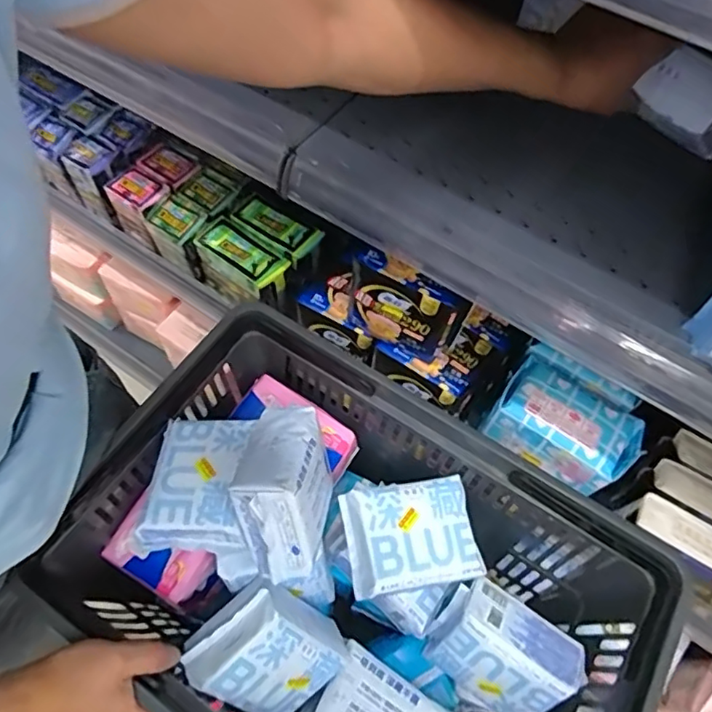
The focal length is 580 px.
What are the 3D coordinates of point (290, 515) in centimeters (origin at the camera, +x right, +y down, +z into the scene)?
(-5.0, 12.0, 44.3)

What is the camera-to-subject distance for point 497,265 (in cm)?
45.5

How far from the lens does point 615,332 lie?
1.405 feet

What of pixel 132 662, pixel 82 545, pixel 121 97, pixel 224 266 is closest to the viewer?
pixel 132 662

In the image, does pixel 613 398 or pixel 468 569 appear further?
pixel 613 398

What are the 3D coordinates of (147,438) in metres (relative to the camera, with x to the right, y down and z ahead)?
(-0.191, 0.076, 0.531)

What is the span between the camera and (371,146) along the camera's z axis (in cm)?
50.7

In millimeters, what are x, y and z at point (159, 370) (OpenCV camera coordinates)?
(-378, 27, 1112)

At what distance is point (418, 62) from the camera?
368mm

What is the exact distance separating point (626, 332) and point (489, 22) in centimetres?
23.7

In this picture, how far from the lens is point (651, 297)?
1.466 ft

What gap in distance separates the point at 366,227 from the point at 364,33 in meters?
0.18

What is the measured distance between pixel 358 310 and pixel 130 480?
288 mm

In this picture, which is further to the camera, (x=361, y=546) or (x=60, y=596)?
(x=361, y=546)

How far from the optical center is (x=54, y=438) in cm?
39.0

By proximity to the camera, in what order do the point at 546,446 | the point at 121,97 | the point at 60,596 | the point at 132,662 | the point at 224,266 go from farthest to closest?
the point at 224,266, the point at 546,446, the point at 121,97, the point at 60,596, the point at 132,662

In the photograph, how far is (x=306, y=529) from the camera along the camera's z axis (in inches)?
17.92

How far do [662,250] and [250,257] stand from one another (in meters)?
0.46

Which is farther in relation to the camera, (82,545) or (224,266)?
(224,266)

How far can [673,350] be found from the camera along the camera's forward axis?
0.42 metres

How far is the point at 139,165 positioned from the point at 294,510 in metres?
0.57

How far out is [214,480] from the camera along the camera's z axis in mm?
487

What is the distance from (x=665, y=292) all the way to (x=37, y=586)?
0.53 meters
